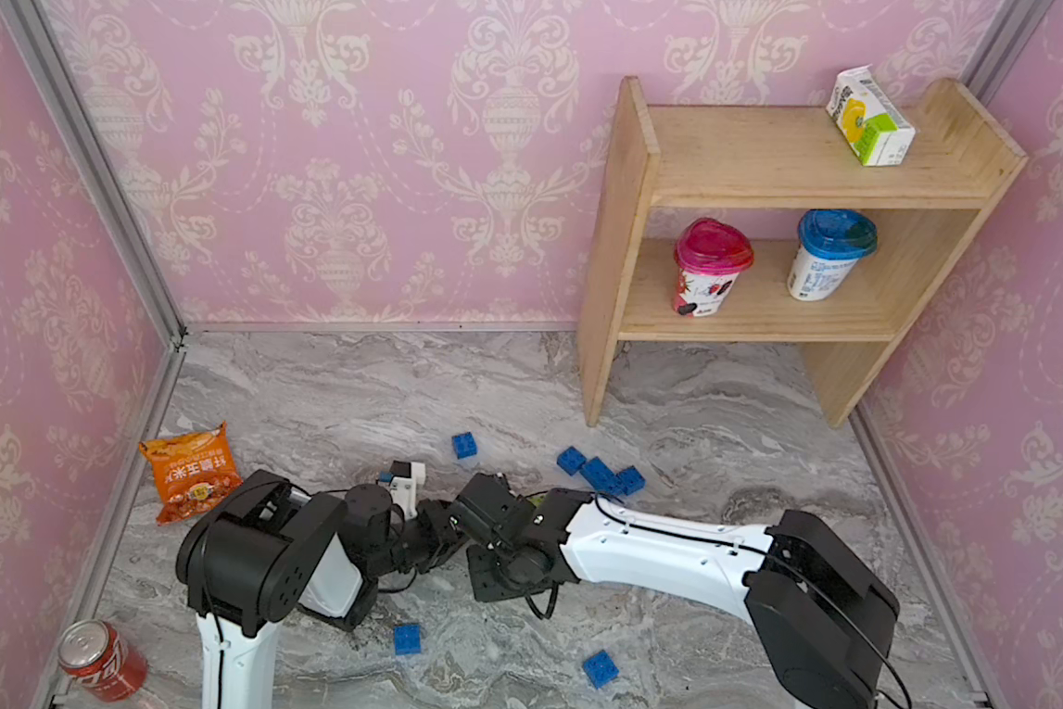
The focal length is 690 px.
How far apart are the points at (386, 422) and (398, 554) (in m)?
0.29
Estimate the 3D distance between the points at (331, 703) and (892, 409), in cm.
96.1
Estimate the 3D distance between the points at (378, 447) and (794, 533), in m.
0.68
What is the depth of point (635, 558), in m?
0.57
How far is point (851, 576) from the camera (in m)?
0.51
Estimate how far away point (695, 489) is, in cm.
102.3
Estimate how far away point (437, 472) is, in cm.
103.7
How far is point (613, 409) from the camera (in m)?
1.12
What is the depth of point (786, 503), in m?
1.01
